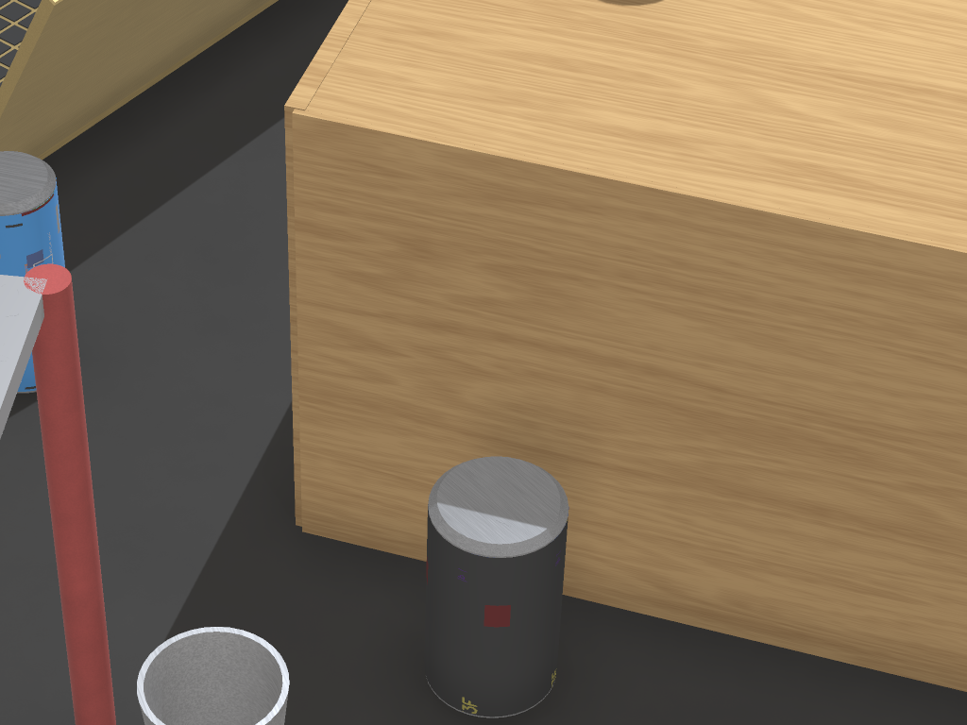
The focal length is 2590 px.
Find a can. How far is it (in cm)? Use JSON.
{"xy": [494, 585], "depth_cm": 120.0}
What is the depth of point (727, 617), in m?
1.307
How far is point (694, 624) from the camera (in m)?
1.317
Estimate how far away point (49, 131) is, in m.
1.555
